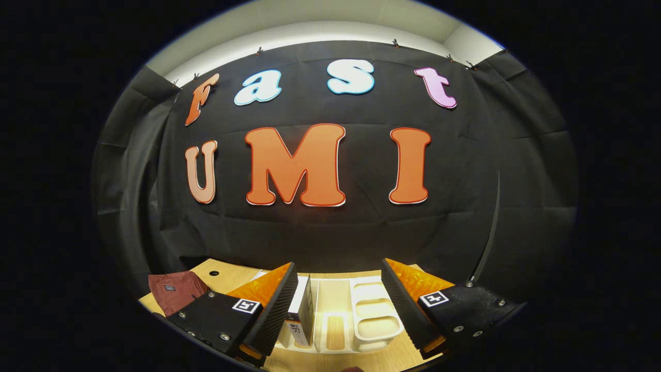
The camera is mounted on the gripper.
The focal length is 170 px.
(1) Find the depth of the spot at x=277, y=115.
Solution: Around 51.2 centimetres.
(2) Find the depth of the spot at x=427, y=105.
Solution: Around 47.6 centimetres.
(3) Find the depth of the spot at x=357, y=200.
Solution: Around 53.8 centimetres.
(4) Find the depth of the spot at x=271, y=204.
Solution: Around 55.7 centimetres.
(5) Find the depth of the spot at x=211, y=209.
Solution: Around 59.0 centimetres.
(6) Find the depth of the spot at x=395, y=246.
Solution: Around 59.5 centimetres.
